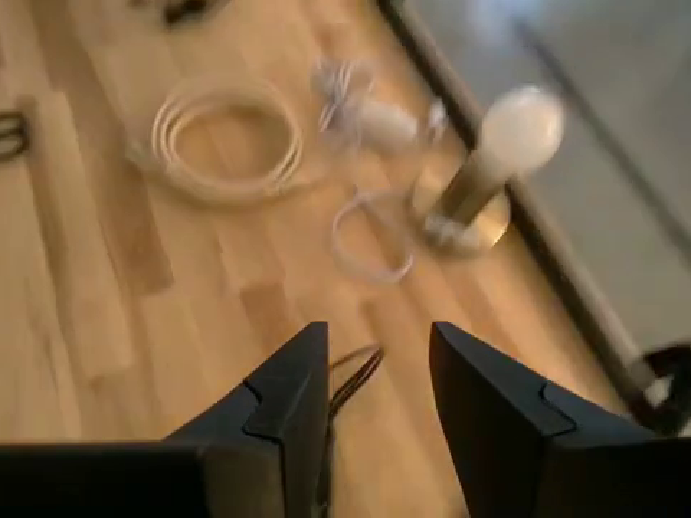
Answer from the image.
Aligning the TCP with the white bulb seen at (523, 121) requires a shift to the right.
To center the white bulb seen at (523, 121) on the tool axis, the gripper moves 11.8 centimeters to the right and 3.2 centimeters up.
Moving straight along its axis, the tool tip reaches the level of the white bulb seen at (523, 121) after 24.9 centimeters.
